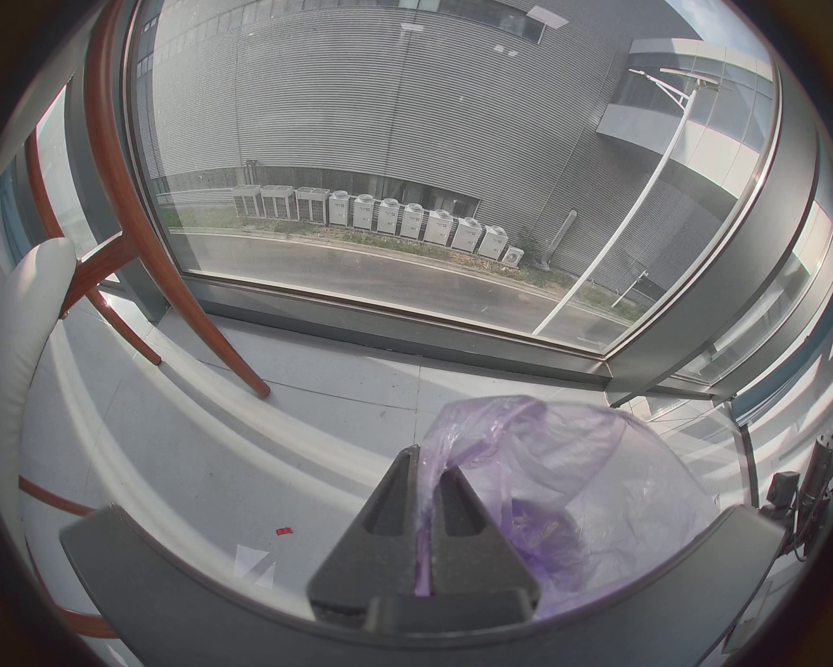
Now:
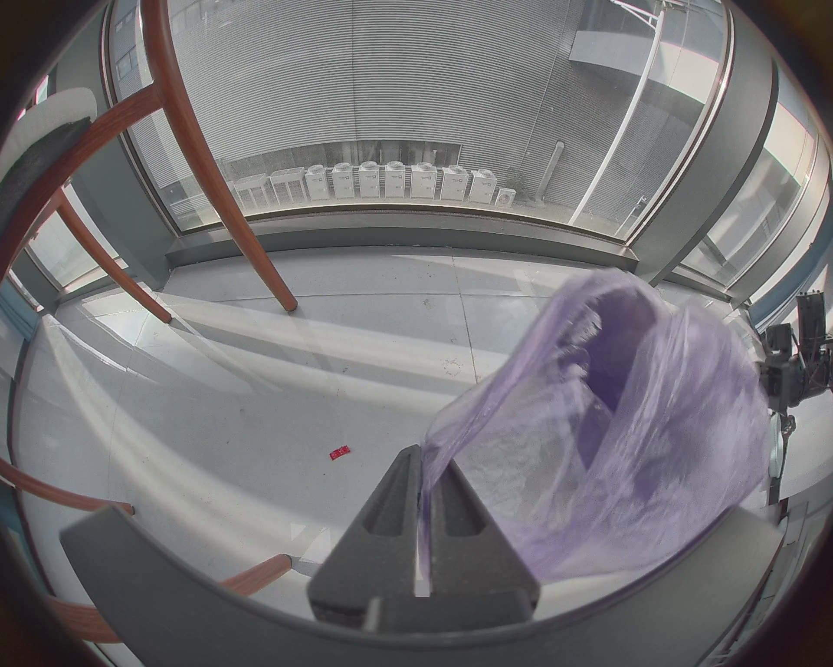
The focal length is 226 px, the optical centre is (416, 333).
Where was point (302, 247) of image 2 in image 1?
[285, 328]
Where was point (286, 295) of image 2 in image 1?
[258, 384]
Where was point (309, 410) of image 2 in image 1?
[265, 491]
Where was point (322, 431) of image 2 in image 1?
[273, 511]
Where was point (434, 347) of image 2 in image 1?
[379, 460]
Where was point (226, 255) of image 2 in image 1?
[219, 314]
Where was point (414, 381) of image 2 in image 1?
[355, 488]
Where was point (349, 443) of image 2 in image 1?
[293, 526]
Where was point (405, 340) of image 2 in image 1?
[355, 449]
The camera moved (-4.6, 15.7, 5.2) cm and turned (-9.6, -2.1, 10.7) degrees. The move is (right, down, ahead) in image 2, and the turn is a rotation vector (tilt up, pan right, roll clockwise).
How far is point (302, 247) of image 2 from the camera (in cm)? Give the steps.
Same point in image 1: (285, 328)
Lens distortion: too large to triangulate
Depth by eye ≈ 46.5 cm
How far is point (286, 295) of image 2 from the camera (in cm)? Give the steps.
Same point in image 1: (258, 384)
Lens distortion: too large to triangulate
Depth by eye ≈ 35.2 cm
